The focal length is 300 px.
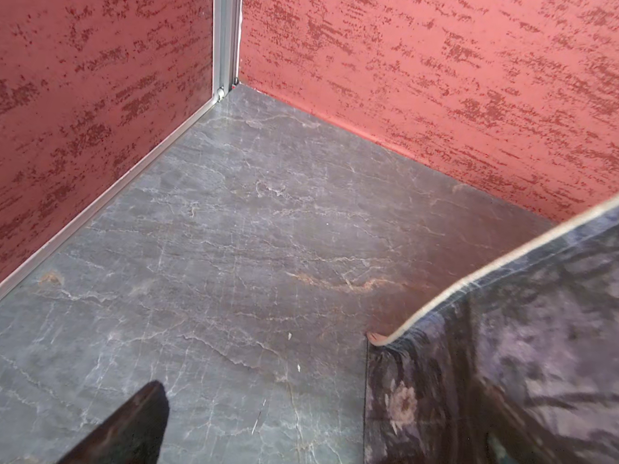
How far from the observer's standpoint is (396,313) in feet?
1.154

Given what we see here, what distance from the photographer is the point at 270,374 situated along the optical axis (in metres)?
0.283

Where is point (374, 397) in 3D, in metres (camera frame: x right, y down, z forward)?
(0.060, 0.143, 0.284)

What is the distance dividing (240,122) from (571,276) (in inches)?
17.63

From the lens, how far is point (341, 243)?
391 millimetres

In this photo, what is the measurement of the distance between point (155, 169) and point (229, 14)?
268 mm

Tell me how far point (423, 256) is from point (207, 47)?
0.461m

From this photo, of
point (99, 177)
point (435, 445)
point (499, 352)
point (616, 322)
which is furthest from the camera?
point (99, 177)

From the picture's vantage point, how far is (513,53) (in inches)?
16.09

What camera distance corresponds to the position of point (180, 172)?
1.289ft

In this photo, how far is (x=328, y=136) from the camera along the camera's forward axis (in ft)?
1.698

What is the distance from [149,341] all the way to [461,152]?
531 mm

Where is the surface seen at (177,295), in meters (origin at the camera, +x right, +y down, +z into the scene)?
(-0.129, 0.058, 0.303)

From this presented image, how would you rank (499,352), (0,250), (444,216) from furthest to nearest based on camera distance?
(444,216), (0,250), (499,352)

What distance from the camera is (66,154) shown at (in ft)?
1.079

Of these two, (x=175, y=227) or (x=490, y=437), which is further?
(x=175, y=227)

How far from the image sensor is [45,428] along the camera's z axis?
22.9cm

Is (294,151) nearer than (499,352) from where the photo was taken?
No

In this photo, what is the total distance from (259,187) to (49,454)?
0.300 metres

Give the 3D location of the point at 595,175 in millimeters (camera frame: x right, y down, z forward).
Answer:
(466, -87, 481)

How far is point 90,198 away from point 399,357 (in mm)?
403

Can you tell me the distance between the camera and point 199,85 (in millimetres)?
523
